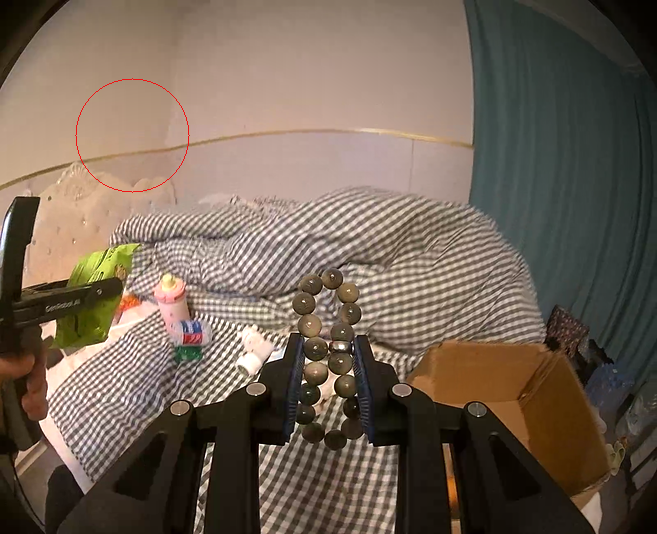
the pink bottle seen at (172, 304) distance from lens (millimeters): 540
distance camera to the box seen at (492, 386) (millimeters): 361
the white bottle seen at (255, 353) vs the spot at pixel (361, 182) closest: white bottle seen at (255, 353)
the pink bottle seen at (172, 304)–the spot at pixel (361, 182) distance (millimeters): 1099
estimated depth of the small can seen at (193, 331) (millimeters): 511
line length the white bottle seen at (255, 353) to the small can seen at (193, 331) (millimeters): 158
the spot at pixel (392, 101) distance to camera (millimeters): 1075
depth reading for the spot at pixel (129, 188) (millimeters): 1200
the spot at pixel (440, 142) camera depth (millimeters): 1097
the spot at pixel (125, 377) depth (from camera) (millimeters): 401
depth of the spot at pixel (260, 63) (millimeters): 1116
